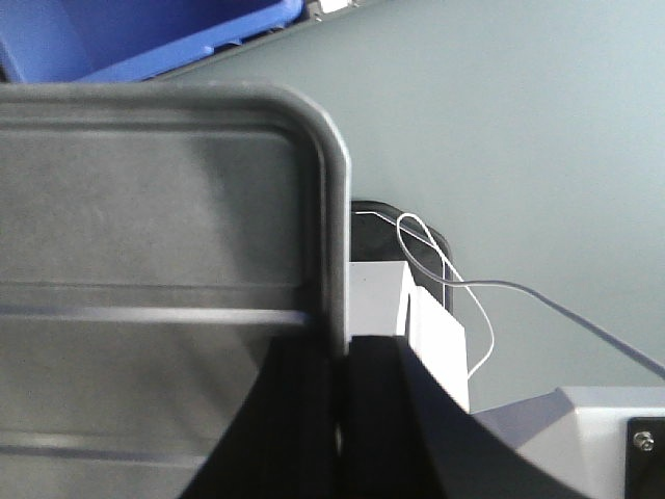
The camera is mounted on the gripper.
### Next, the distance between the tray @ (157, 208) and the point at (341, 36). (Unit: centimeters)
Roughly 92.8 cm.

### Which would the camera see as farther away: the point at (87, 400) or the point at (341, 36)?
The point at (341, 36), it's more distant.

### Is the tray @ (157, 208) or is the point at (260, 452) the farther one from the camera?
The tray @ (157, 208).

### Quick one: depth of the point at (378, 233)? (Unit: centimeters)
About 104.6 cm from the camera.

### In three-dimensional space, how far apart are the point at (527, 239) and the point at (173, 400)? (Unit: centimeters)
approx 90.5 cm

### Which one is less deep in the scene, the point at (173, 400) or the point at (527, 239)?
The point at (173, 400) is closest.

